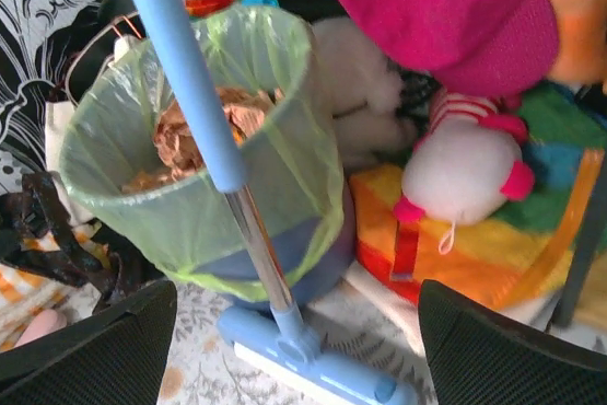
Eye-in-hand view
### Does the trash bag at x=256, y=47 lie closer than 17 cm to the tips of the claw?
no

